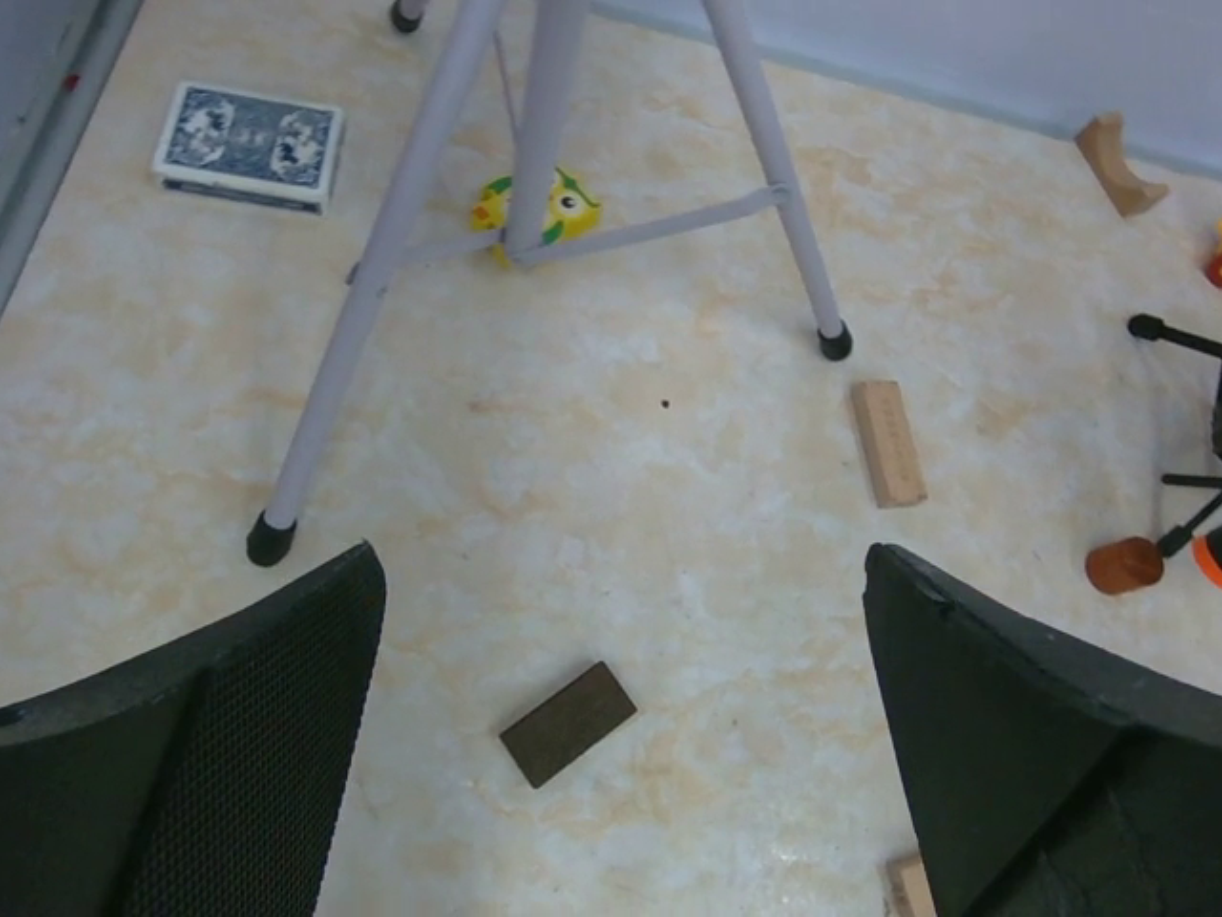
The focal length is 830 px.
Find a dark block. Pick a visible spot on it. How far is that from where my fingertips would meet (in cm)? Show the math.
Where the fingertips would meet: pixel (624, 566), depth ≈ 14.9 cm
Dark block: pixel (590, 707), depth ≈ 39.2 cm
Forward = object depth - fingertip depth = 39.2 - 14.9 = 24.3 cm
Right of the fingertips ≈ -1.6 cm
Down from the fingertips ≈ 9.9 cm
Distance = sqrt(forward^2 + right^2 + down^2) = sqrt(24.3^2 + (-1.6)^2 + 9.9^2) = 26.3 cm
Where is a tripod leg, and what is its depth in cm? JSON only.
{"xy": [793, 224], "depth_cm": 40.2}
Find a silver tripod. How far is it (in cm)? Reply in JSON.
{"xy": [440, 125], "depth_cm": 27.7}
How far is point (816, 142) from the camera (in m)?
0.574
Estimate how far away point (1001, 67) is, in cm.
61.8
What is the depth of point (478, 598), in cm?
41.2
